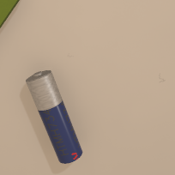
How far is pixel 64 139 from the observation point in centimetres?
15.7

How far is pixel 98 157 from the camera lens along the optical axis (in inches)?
7.00

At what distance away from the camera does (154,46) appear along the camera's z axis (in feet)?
0.525

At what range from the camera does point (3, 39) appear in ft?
0.503

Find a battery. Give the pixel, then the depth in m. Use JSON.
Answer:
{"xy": [54, 116], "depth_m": 0.153}

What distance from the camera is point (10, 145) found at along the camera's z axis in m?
0.172

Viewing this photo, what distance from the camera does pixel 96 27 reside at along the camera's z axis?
0.155 m

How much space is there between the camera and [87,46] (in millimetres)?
158

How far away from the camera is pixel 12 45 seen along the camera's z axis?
15.4cm
